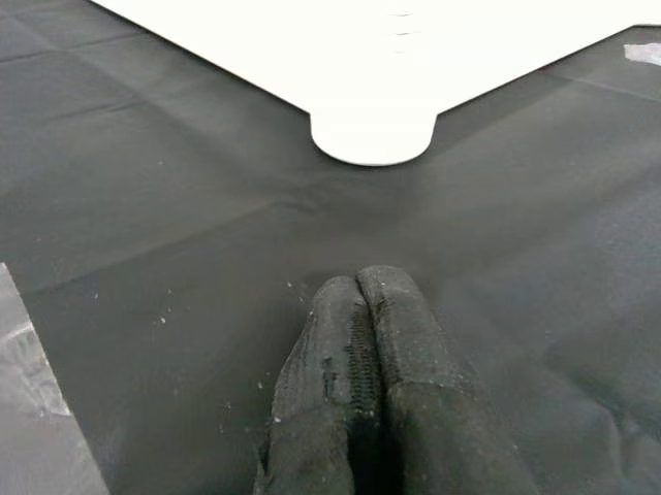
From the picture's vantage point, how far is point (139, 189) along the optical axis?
0.538 ft

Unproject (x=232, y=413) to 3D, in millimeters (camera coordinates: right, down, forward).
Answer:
(-21, 36, 87)

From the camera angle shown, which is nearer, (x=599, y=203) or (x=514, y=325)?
(x=514, y=325)

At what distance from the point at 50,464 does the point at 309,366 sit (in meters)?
0.07

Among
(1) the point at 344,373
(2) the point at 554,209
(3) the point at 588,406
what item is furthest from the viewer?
(2) the point at 554,209

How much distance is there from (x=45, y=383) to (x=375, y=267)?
8.7cm

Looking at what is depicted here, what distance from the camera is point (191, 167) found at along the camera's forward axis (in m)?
0.18

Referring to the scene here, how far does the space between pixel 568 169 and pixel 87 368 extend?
18.3 centimetres

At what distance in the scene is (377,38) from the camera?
0.13 metres

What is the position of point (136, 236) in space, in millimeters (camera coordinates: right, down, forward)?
(-67, -2, 144)

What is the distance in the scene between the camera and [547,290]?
121 millimetres

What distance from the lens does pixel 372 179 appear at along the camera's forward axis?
0.16 meters

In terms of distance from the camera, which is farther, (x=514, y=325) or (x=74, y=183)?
(x=74, y=183)

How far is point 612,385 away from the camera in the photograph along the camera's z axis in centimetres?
9.9

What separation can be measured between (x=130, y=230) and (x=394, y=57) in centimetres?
10.6

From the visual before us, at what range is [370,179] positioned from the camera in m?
0.16

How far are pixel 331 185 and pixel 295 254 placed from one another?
0.04 metres

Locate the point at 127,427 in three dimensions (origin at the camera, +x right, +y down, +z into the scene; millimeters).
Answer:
(-47, 43, 96)

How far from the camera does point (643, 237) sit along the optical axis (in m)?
0.14

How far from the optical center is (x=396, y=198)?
0.15 m

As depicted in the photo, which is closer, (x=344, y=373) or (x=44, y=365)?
(x=344, y=373)

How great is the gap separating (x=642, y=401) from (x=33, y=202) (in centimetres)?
20.2

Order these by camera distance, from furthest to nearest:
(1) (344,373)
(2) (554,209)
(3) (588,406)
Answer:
(2) (554,209)
(3) (588,406)
(1) (344,373)
